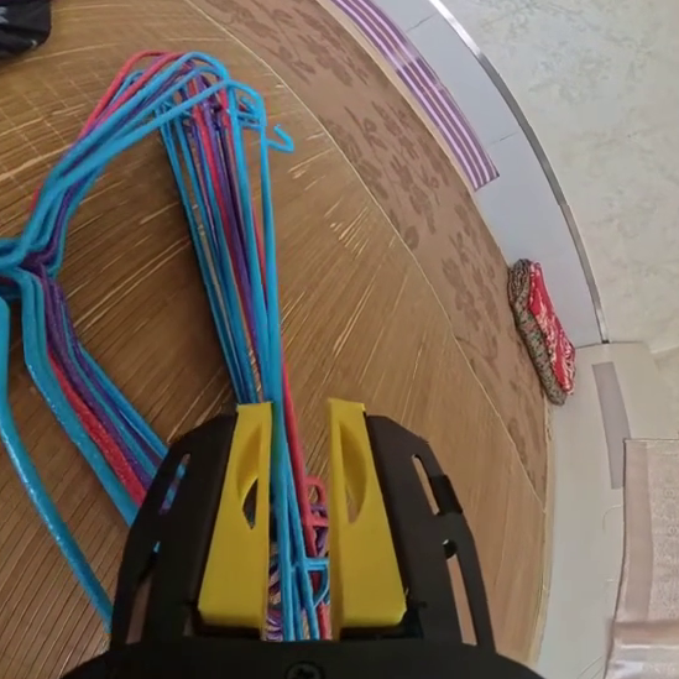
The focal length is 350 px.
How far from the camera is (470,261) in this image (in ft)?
3.782

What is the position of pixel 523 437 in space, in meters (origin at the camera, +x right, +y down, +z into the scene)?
(0.628, 0.300, 1.058)

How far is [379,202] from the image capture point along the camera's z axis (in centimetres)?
71.7

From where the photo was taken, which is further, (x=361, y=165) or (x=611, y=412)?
(x=611, y=412)

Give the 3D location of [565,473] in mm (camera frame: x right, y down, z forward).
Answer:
(1051, 550, 1329)

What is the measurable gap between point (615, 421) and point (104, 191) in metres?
2.005

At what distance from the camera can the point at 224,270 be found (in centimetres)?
27.9

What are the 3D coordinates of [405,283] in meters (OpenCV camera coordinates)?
(0.126, -0.109, 0.672)

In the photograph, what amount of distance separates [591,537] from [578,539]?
0.198 ft

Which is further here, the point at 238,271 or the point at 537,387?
the point at 537,387

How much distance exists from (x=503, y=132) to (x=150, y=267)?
1.707 meters

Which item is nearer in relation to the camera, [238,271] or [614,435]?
[238,271]

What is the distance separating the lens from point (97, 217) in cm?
24.3

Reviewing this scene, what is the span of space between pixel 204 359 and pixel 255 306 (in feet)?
0.238

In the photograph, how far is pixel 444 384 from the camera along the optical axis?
0.673 metres

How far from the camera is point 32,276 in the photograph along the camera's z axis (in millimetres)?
131

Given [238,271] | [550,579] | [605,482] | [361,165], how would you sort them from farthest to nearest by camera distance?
1. [605,482]
2. [550,579]
3. [361,165]
4. [238,271]

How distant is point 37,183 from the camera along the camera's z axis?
0.721 ft

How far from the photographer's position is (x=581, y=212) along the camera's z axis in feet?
4.812

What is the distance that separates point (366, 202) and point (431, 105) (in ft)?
3.771

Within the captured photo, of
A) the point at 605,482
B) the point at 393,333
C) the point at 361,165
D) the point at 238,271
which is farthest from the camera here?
the point at 605,482

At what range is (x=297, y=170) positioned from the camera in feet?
1.706

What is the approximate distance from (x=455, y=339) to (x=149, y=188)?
69.1 centimetres
